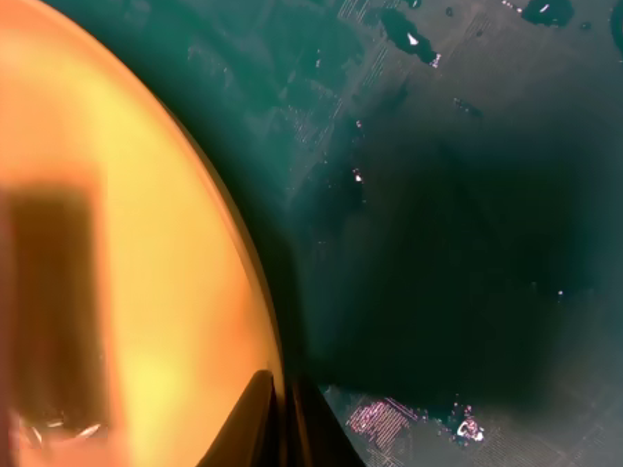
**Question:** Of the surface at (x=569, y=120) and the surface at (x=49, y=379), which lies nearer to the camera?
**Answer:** The surface at (x=569, y=120)

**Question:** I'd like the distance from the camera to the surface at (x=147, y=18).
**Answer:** 4.0 inches

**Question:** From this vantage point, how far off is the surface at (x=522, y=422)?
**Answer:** 3.7 inches

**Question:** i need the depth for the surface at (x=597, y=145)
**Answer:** 3.2 inches

